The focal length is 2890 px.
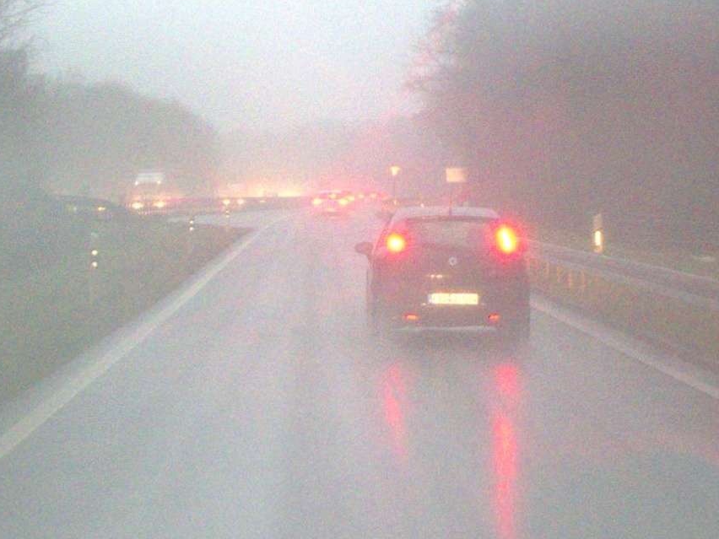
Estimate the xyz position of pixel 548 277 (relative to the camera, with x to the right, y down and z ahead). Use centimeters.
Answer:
(191, 8, 2931)

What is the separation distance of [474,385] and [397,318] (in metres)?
1.02

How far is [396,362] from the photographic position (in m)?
29.2

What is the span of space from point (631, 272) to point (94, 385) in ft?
60.3

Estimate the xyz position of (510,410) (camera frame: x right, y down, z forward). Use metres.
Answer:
(1.53, 1.42, 29.24)

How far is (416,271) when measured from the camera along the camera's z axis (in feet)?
95.8

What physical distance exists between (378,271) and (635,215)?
1193cm

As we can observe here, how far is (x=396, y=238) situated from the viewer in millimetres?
29305

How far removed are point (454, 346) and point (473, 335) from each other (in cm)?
23

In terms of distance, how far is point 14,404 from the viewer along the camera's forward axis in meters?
20.9

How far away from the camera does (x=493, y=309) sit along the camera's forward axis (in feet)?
95.6

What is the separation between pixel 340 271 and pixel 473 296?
137 centimetres

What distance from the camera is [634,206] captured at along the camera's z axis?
40.5 meters

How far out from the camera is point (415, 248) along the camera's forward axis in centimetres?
2928

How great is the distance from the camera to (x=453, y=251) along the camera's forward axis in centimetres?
2928

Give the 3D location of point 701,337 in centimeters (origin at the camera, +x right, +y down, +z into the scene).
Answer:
(355, 70, 2998)

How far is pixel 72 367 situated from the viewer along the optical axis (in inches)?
1022

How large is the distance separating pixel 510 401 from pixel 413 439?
1.05 m
